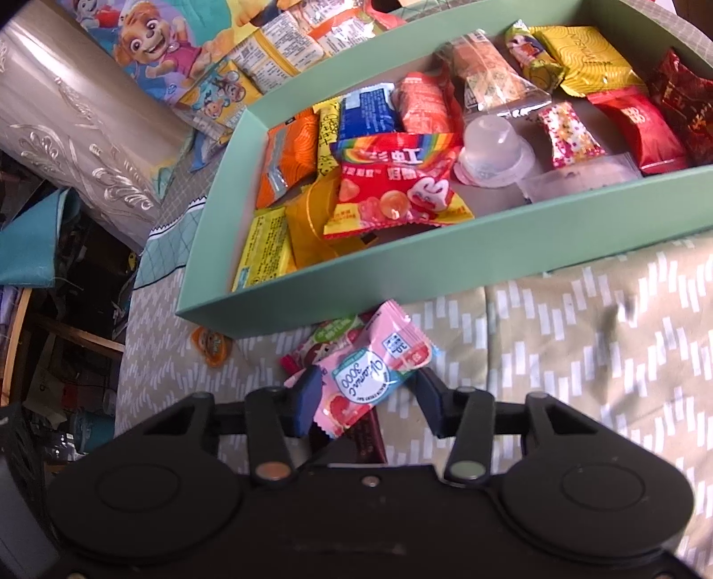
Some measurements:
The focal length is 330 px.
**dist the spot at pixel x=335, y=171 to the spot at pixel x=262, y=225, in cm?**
Around 7.7 cm, point to point.

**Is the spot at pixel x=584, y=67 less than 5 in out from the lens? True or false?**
false

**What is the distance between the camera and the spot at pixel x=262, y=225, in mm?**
245 mm.

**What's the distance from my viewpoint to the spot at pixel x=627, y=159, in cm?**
About 13.5 cm.

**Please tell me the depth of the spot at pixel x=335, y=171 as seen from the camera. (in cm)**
20.5 cm.

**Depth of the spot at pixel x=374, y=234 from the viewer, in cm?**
I'd say 19.3 cm.

